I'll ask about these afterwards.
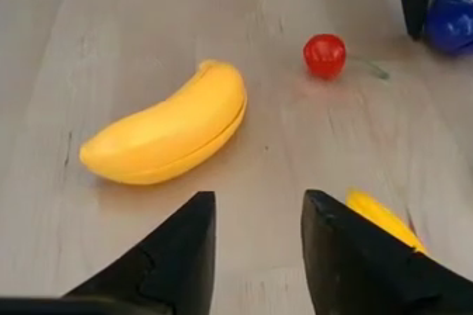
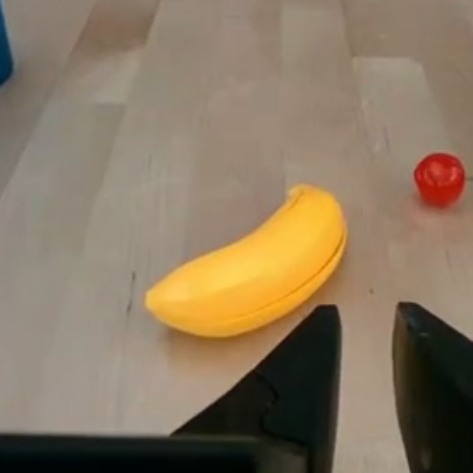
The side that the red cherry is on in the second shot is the right.
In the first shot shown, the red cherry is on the right.
